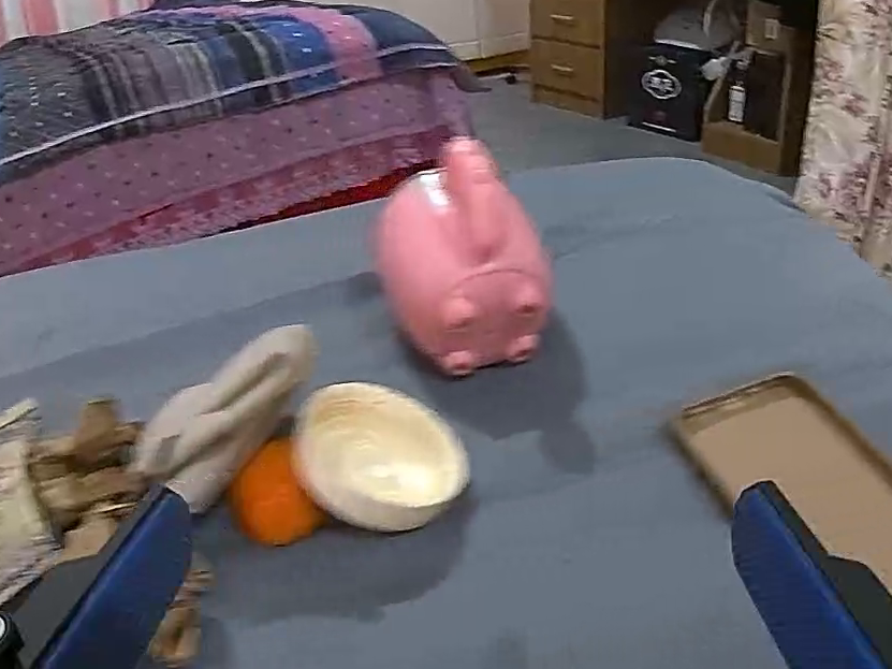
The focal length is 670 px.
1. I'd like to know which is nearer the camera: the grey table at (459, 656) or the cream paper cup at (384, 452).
The grey table
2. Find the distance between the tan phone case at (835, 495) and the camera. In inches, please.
Roughly 8.5 inches
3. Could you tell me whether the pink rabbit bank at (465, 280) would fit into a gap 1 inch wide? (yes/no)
No
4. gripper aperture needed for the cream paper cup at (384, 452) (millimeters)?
Roughly 61 millimeters
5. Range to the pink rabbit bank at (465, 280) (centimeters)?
Roughly 26.9 centimeters
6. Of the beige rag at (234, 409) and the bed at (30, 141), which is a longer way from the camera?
The bed
